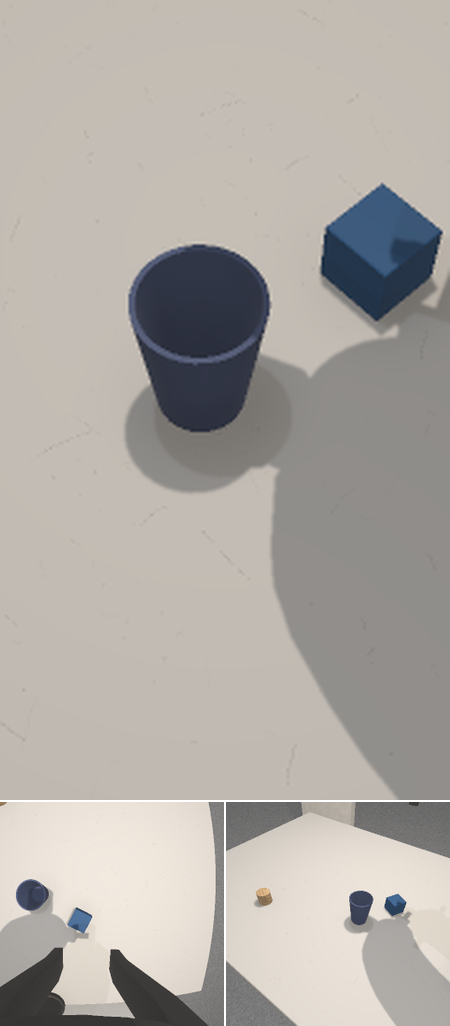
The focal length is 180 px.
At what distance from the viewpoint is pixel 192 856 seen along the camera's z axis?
46.9 cm

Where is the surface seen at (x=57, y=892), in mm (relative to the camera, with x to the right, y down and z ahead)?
(-133, -55, 426)

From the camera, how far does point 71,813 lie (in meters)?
0.40

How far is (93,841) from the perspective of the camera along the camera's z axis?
0.42 metres

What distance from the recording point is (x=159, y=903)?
0.47 metres

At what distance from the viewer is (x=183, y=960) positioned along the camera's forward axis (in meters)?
0.51

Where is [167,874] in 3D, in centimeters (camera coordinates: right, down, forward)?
(15.0, -10.7, 46.4)

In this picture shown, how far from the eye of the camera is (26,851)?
0.40 metres

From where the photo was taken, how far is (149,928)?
0.47 meters

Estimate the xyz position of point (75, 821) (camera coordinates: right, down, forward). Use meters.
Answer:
(-0.085, -0.235, 0.409)

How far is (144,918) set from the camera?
469 millimetres

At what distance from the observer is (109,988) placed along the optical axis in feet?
1.58
